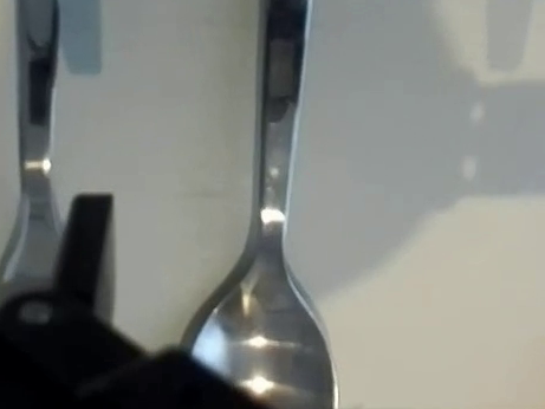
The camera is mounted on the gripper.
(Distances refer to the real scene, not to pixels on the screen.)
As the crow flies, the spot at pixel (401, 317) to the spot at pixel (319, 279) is 2.5 centimetres.
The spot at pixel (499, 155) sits 21.3 centimetres from the camera.
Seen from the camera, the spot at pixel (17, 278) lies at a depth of 20.8 centimetres.
